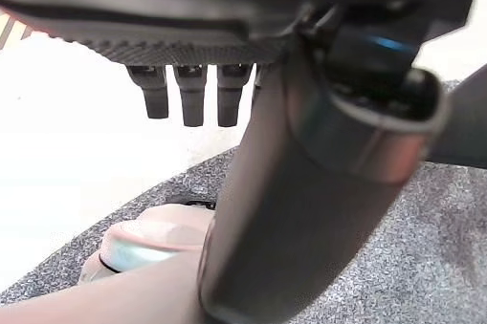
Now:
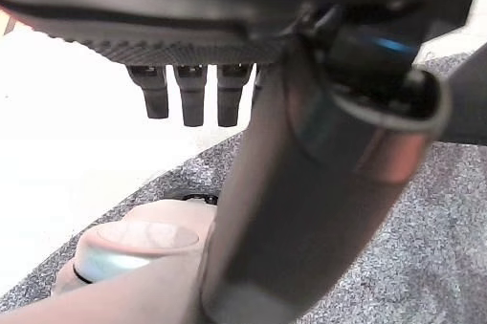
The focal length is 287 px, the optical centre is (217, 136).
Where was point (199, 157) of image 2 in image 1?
[202, 165]
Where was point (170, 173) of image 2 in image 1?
[173, 180]
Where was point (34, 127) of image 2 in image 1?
[44, 129]
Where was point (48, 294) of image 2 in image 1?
[46, 293]
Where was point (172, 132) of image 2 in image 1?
[174, 137]
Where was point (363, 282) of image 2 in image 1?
[355, 295]
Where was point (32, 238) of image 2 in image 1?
[34, 236]
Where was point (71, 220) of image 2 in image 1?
[74, 220]
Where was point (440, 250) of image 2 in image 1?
[430, 267]
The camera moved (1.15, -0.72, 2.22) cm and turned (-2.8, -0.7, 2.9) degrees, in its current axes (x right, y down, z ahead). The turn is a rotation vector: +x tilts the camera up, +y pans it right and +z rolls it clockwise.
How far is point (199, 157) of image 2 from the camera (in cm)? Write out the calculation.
Match in image 1: (202, 165)
Lens distortion: small
Without the rotation = (202, 165) rotated by (2.8, 0.7, -2.9) degrees = (207, 152)
Disparity in x = 207 − 199 = 8 px, too small to triangulate
Depth ≈ 49.9 cm
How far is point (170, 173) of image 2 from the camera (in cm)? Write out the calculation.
Match in image 1: (173, 180)
Lens distortion: small
Without the rotation = (173, 180) rotated by (2.8, 0.7, -2.9) degrees = (179, 168)
Disparity in x = 179 − 170 = 9 px, too small to triangulate
Depth ≈ 49.5 cm
